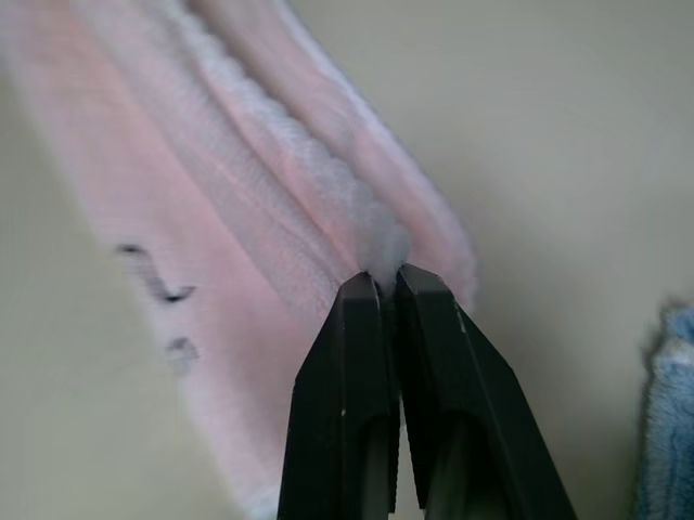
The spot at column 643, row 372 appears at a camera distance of 17.1 centimetres.
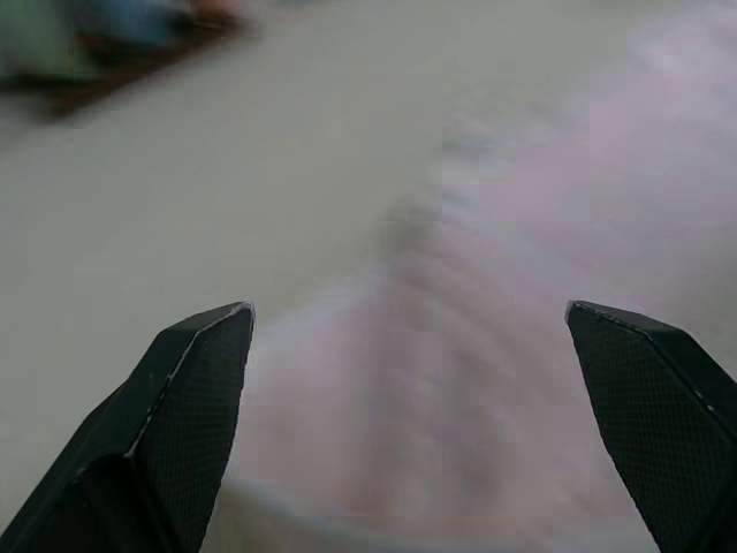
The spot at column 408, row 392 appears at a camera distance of 15.6 centimetres.
